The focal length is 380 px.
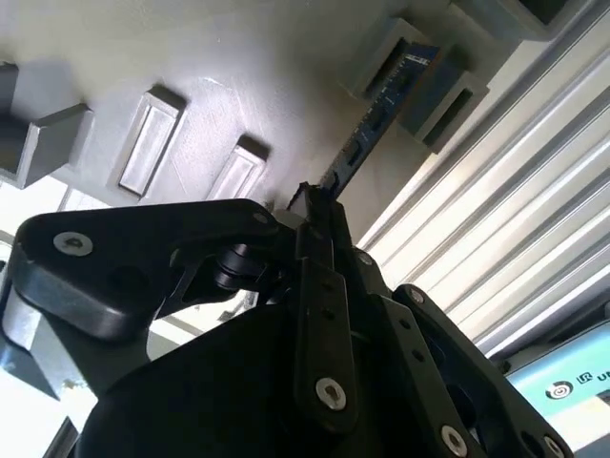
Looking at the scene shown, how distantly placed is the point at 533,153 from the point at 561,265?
0.09 m

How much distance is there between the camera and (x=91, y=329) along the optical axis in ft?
0.22

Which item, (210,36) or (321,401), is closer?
(321,401)

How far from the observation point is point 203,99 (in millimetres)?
183

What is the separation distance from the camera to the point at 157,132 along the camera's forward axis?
18.7 centimetres

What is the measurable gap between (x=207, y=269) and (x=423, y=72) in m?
0.10

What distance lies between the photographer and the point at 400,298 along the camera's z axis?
0.11 m

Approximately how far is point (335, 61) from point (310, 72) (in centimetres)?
1.2

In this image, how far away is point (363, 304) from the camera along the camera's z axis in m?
0.10

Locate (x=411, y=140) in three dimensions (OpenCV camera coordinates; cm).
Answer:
(5.6, -4.5, 19.5)

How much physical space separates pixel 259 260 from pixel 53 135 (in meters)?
0.13

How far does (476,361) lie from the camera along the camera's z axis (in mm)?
95

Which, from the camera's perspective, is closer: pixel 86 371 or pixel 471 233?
pixel 86 371

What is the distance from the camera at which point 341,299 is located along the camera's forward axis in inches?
3.55

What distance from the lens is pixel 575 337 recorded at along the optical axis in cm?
24.5

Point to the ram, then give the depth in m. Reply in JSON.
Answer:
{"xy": [373, 125], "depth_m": 0.142}

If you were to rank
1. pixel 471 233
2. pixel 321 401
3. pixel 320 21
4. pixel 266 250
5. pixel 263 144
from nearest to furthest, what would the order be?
pixel 321 401
pixel 266 250
pixel 320 21
pixel 263 144
pixel 471 233

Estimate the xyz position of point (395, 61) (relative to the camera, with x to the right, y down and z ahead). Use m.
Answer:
(0.039, -0.072, 0.162)
